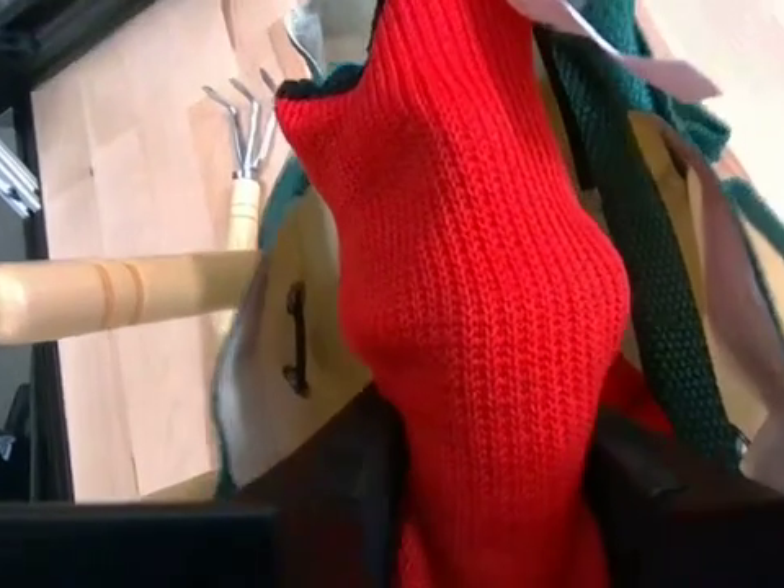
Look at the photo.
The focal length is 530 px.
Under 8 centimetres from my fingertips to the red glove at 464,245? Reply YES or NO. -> YES.
